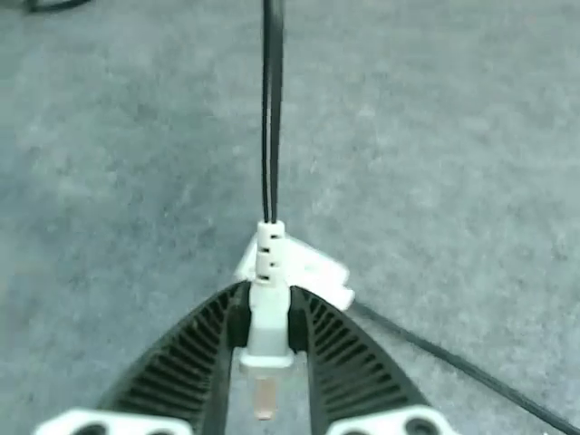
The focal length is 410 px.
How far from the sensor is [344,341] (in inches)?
3.94

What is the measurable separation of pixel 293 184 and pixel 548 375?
163 mm

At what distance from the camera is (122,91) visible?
0.244 m

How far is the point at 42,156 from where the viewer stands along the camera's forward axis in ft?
0.768

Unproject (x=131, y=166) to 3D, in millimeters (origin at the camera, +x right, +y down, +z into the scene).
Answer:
(-96, -29, 232)

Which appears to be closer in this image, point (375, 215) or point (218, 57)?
point (375, 215)

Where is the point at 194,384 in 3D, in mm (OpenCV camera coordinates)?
(-22, 35, 85)

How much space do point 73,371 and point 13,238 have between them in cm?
8.0

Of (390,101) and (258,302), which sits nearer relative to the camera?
(258,302)

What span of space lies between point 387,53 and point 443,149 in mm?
71

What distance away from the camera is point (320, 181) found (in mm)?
230

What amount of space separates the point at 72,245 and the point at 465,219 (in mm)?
214

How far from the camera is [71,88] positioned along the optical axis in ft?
0.803

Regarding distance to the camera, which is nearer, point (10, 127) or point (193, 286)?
point (193, 286)

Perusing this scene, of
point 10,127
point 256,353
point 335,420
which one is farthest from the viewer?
point 10,127

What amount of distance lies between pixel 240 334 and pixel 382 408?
0.157 ft

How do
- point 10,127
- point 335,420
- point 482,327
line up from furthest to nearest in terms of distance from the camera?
point 10,127
point 482,327
point 335,420

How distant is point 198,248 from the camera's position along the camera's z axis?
221 millimetres

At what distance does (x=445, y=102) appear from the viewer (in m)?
0.243

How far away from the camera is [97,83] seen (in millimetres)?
246

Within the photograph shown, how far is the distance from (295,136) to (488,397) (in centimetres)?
17.0

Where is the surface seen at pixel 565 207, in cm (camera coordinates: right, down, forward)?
(14.6, -0.6, 22.6)

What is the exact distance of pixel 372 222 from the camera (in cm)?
22.4
